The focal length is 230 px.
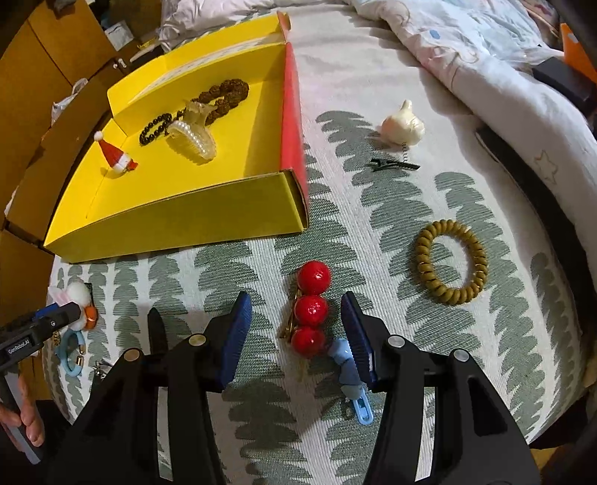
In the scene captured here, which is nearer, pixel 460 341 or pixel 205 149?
pixel 460 341

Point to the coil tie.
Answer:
[452,261]

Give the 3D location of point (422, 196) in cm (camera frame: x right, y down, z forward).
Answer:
(9.4, -3.2, 15.1)

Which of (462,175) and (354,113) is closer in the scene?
(462,175)

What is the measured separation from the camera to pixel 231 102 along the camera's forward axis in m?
0.232

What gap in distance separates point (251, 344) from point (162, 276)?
0.101m

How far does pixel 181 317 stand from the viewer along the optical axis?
0.158 meters

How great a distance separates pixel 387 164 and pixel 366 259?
0.077 metres

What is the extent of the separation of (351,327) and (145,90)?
19.12 inches

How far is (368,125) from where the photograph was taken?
19.0cm

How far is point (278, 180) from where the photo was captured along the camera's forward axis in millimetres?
106

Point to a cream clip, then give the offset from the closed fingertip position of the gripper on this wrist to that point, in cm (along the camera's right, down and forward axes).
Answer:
(403, 124), offset (8.3, -12.5, 1.8)

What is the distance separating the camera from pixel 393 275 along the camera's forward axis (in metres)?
0.136

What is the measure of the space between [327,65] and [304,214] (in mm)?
267

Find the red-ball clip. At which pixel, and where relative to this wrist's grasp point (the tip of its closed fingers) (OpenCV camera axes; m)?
(309, 309), offset (0.007, 0.002, -0.006)

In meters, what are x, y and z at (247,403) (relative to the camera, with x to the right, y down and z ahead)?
(-0.032, 0.111, 0.126)

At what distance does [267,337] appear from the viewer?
0.140 metres

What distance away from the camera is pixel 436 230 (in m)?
0.134

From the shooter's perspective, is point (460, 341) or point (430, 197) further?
point (430, 197)

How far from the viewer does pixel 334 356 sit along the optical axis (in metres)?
0.124

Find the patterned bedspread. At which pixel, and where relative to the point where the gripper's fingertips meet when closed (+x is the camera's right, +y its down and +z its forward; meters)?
[373,93], offset (0.089, -0.205, 0.087)
